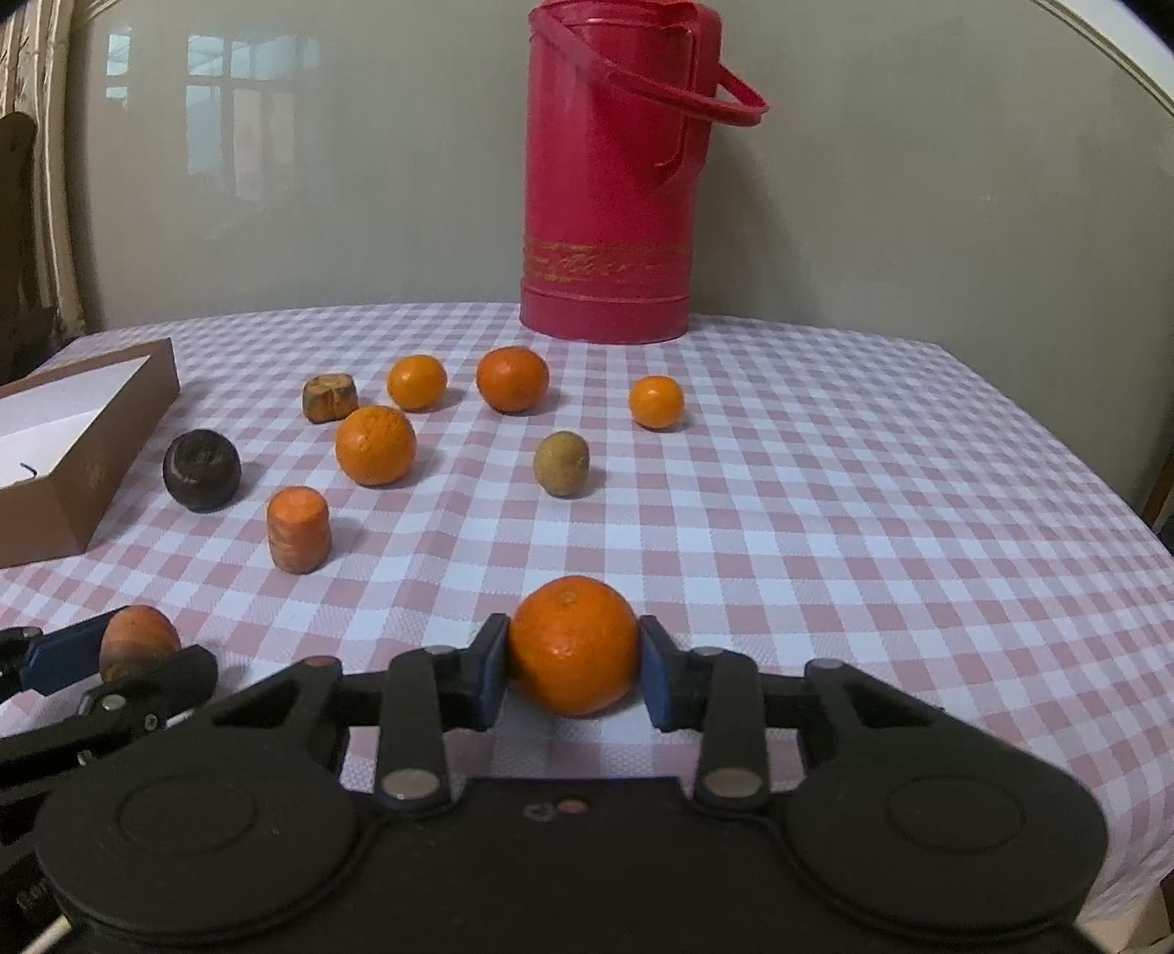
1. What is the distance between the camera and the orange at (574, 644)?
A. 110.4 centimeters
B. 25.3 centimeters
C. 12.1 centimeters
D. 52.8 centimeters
C
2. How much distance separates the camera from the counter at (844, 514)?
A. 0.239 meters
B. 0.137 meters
A
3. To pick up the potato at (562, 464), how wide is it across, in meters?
0.025 meters
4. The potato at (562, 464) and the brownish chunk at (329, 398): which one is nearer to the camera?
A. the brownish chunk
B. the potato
B
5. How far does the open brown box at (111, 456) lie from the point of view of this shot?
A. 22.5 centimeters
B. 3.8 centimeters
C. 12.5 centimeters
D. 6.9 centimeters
A
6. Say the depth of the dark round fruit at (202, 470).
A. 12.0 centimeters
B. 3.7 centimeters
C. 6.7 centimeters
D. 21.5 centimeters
D
